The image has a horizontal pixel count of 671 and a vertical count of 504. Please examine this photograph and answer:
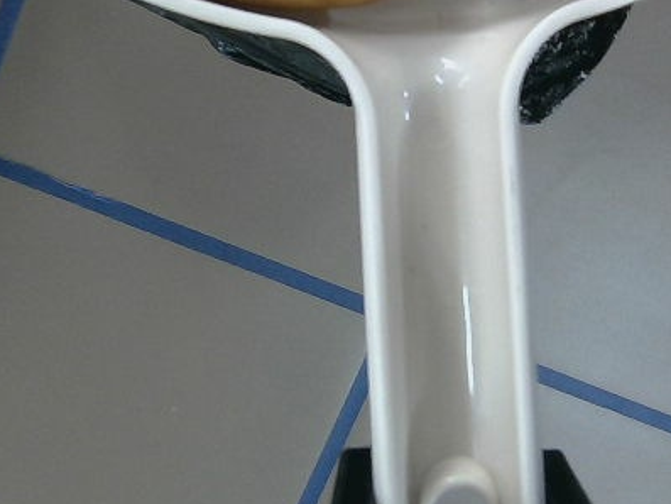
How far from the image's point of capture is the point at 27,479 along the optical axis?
1.557 feet

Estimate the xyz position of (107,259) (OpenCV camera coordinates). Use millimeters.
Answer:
(-122, 4, 435)

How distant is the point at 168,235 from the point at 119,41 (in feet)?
0.344

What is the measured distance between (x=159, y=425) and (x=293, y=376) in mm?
82

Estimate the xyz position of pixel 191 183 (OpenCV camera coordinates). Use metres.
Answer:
(-0.077, -0.037, 0.427)

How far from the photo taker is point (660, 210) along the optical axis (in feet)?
1.465

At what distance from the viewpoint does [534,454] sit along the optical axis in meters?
0.138

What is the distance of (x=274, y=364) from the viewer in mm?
460

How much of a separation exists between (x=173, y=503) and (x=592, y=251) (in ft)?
0.948

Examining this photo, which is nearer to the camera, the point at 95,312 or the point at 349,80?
the point at 349,80

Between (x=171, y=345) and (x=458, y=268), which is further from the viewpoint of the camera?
(x=171, y=345)

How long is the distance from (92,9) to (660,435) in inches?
16.26

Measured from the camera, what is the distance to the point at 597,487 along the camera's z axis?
489 millimetres

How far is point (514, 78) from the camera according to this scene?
14.5 cm

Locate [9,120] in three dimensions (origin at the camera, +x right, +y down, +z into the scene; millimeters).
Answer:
(-167, -68, 415)

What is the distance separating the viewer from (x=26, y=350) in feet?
1.471

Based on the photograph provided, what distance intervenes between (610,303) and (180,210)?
25.5 cm

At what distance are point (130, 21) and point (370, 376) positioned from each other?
32.1cm

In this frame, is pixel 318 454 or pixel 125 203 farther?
pixel 318 454

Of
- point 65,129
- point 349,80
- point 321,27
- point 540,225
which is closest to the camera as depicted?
point 349,80

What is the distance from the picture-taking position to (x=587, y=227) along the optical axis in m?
0.448

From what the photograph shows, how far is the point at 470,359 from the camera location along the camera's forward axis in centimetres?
14.7

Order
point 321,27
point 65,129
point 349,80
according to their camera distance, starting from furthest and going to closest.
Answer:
point 65,129
point 321,27
point 349,80
